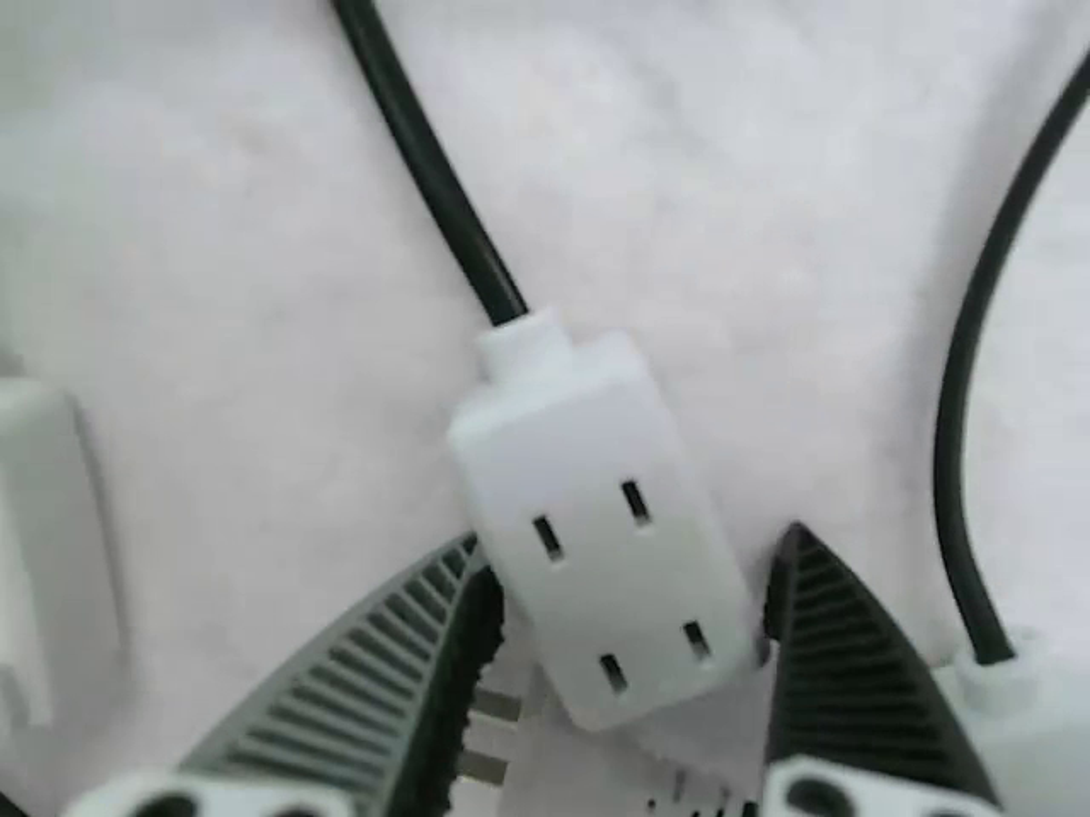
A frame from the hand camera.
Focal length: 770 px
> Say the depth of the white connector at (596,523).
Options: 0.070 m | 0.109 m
0.109 m
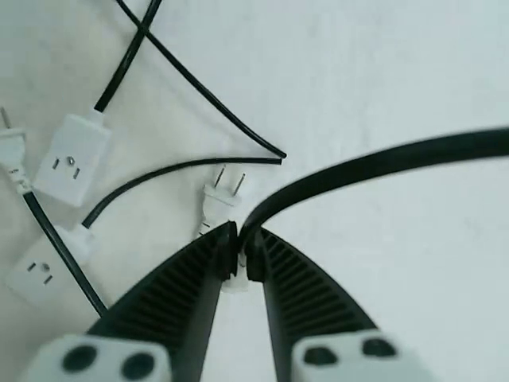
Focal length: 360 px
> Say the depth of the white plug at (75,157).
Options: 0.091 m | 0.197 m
0.197 m
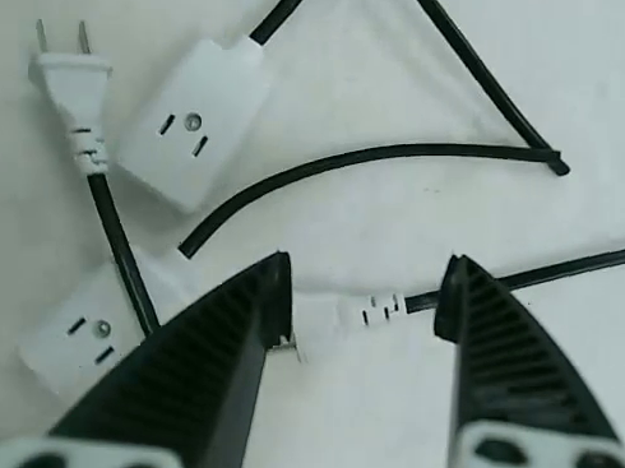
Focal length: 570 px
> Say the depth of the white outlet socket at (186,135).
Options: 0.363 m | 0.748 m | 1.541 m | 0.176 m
0.176 m
